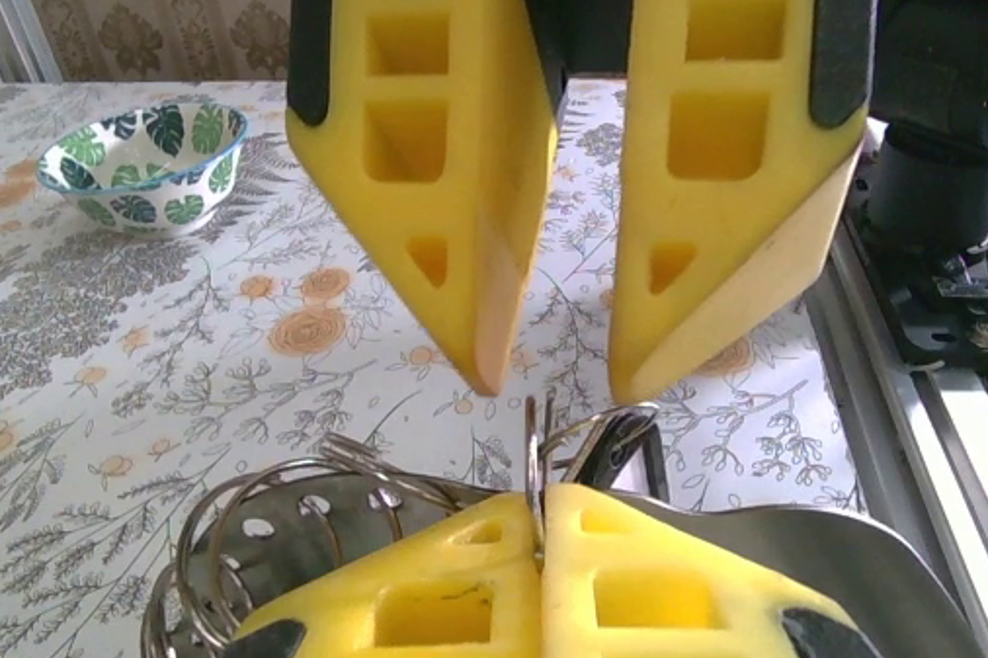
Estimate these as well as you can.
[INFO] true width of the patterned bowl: 113 millimeters
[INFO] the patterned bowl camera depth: 428 millimeters
